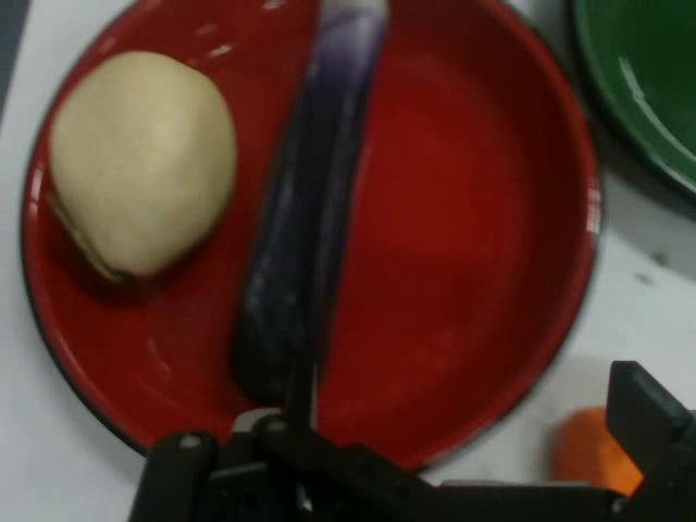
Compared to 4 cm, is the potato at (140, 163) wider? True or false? true
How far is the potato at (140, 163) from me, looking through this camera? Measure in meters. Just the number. 0.257
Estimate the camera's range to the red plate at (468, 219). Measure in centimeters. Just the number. 30.0
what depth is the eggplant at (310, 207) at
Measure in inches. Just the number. 10.5
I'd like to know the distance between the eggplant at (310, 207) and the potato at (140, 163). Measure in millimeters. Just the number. 68
